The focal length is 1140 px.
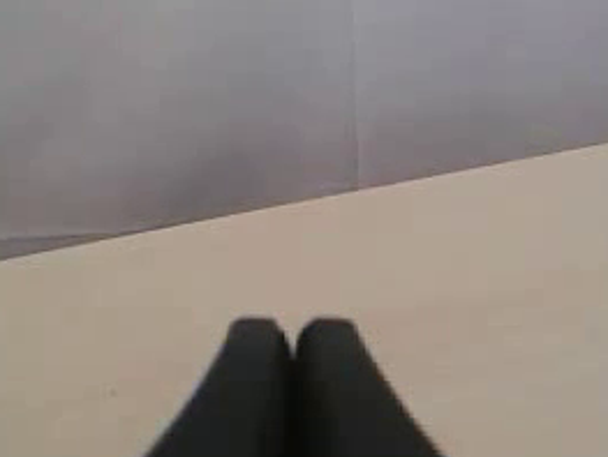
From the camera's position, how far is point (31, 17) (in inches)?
32.87

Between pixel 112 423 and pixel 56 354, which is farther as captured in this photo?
pixel 56 354

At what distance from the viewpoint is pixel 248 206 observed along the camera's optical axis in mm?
936

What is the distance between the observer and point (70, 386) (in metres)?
0.563

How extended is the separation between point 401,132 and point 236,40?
0.152m

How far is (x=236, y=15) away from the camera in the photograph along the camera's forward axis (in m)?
0.844

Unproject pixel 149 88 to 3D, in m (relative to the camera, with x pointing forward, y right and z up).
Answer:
(0.873, -0.120, 0.108)

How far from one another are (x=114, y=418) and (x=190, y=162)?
402 mm

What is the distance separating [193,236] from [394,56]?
0.851 feet

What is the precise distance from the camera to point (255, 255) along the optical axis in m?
0.662

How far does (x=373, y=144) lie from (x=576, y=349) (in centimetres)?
40.1

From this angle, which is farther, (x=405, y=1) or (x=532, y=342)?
(x=405, y=1)

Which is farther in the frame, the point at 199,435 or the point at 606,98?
the point at 606,98

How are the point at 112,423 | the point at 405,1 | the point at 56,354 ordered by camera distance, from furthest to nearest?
1. the point at 405,1
2. the point at 56,354
3. the point at 112,423

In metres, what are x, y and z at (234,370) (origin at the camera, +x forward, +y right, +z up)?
(0.104, -0.006, -0.013)

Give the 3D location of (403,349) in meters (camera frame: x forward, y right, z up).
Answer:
(0.551, 0.047, -0.057)

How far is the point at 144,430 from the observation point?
521 millimetres

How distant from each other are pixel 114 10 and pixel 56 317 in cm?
29.8

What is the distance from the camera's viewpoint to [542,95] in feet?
2.927

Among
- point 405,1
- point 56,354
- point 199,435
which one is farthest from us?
point 405,1

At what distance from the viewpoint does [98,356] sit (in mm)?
584

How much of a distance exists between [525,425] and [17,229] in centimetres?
55.9

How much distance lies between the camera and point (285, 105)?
0.886m
